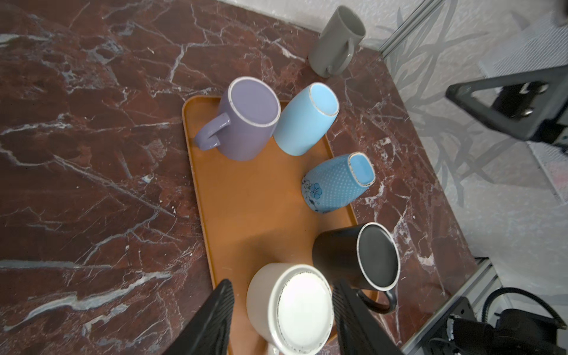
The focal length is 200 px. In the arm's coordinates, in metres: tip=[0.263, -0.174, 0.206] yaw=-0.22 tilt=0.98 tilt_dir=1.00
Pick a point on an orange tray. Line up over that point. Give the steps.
Orange tray: at (261, 226)
Going straight down, the gripper lands at: (210, 281)
Offset right in the image: about 0.063 m
Offset up in the image: about 0.070 m
Image right, in the arm's axes = (cos(yaw), sin(yaw)) = (cos(-0.22), sin(-0.22)) = (0.976, -0.218)
Image up, in the arm's axes = (-sin(yaw), cos(yaw)) = (0.218, 0.976)
Move = offset right * image right + offset up * image up = 0.063 * (0.976, -0.218) + 0.070 * (0.218, 0.976) = (0.077, 0.055) m
Target = tip + move = (0.263, -0.174) + (0.077, 0.055) = (0.340, -0.119) m
Length of the move = sqrt(0.077^2 + 0.055^2) = 0.095 m
Already lined up (within 0.02 m)? 0.095 >= 0.02, so no
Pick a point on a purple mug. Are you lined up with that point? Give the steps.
Purple mug: at (239, 131)
Going straight down, the gripper lands at: (210, 281)
Offset right in the image: about 0.002 m
Offset up in the image: about 0.165 m
Image right, in the arm's axes = (cos(yaw), sin(yaw)) = (cos(-0.22), sin(-0.22)) = (0.976, -0.218)
Image up, in the arm's axes = (-sin(yaw), cos(yaw)) = (0.218, 0.976)
Move = offset right * image right + offset up * image up = 0.002 * (0.976, -0.218) + 0.165 * (0.218, 0.976) = (0.038, 0.161) m
Target = tip + move = (0.263, -0.174) + (0.038, 0.161) = (0.301, -0.013) m
Length of the move = sqrt(0.038^2 + 0.161^2) = 0.165 m
Lined up (within 0.02 m)? 0.165 >= 0.02, so no
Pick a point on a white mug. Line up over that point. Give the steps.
White mug: at (288, 293)
Going straight down, the gripper lands at: (210, 281)
Offset right in the image: about 0.067 m
Offset up in the image: about -0.011 m
Image right, in the arm's axes = (cos(yaw), sin(yaw)) = (cos(-0.22), sin(-0.22)) = (0.976, -0.218)
Image up, in the arm's axes = (-sin(yaw), cos(yaw)) = (0.218, 0.976)
Move = offset right * image right + offset up * image up = 0.067 * (0.976, -0.218) + (-0.011) * (0.218, 0.976) = (0.063, -0.025) m
Target = tip + move = (0.263, -0.174) + (0.063, -0.025) = (0.326, -0.199) m
Length of the move = sqrt(0.063^2 + (-0.025)^2) = 0.068 m
Already lined up (within 0.02 m)? 0.068 >= 0.02, so no
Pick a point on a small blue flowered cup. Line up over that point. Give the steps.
Small blue flowered cup: at (340, 179)
Going straight down, the gripper lands at: (210, 281)
Offset right in the image: about 0.151 m
Offset up in the image: about 0.124 m
Image right, in the arm's axes = (cos(yaw), sin(yaw)) = (cos(-0.22), sin(-0.22)) = (0.976, -0.218)
Image up, in the arm's axes = (-sin(yaw), cos(yaw)) = (0.218, 0.976)
Move = offset right * image right + offset up * image up = 0.151 * (0.976, -0.218) + 0.124 * (0.218, 0.976) = (0.174, 0.088) m
Target = tip + move = (0.263, -0.174) + (0.174, 0.088) = (0.437, -0.086) m
Length of the move = sqrt(0.174^2 + 0.088^2) = 0.195 m
Already lined up (within 0.02 m)? 0.195 >= 0.02, so no
